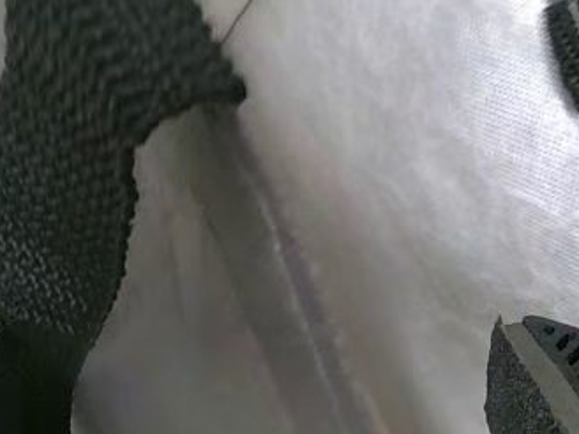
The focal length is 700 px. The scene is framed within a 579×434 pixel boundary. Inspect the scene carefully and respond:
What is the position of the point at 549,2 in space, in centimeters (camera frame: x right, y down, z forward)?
(6.2, -5.1, 17.1)

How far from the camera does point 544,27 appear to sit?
17.3 cm

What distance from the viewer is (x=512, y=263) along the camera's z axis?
0.613 feet

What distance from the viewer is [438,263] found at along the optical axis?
0.654ft

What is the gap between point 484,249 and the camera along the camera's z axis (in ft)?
0.628

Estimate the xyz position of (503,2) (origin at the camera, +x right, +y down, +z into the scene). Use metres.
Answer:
(0.054, -0.053, 0.179)

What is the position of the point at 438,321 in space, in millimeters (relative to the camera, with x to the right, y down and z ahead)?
(44, 31, 201)

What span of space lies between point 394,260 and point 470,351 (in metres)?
0.035

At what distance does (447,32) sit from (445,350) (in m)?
0.088

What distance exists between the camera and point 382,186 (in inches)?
8.14

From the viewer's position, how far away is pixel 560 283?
0.586 feet

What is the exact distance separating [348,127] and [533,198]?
2.33 inches

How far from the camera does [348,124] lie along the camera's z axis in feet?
0.692

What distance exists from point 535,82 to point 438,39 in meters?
0.030

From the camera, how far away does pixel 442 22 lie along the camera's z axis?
0.625 feet

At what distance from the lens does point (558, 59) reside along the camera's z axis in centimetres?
16.8
